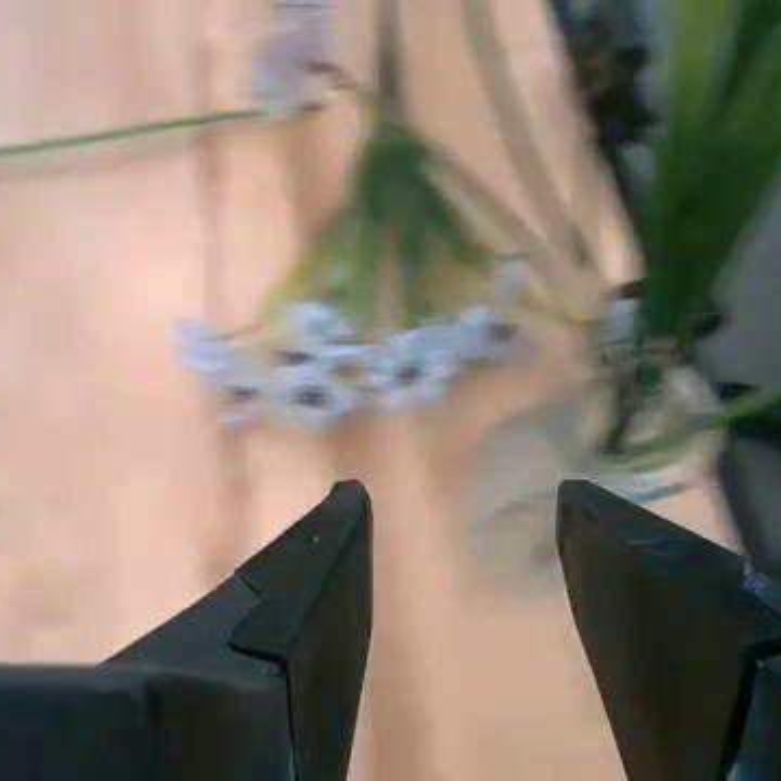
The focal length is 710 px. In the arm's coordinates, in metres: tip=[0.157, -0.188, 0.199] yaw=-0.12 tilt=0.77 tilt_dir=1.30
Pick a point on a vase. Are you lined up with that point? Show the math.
Vase: pixel (536, 452)
Spot straight below the gripper: (348, 639)
Offset right in the picture ~ 0.089 m
Offset up in the picture ~ 0.088 m
Picture right, in the arm's axes = (cos(yaw), sin(yaw)) = (cos(-0.12), sin(-0.12)) = (0.993, -0.120)
Picture up, in the arm's axes = (-sin(yaw), cos(yaw)) = (0.120, 0.993)
Move = offset right * picture right + offset up * picture up = 0.089 * (0.993, -0.120) + 0.088 * (0.120, 0.993) = (0.099, 0.077) m
New position = tip + move = (0.157, -0.188) + (0.099, 0.077) = (0.256, -0.111) m
Length of the move = sqrt(0.099**2 + 0.077**2) = 0.125 m
Lined up (within 0.02 m)? 0.125 >= 0.02, so no
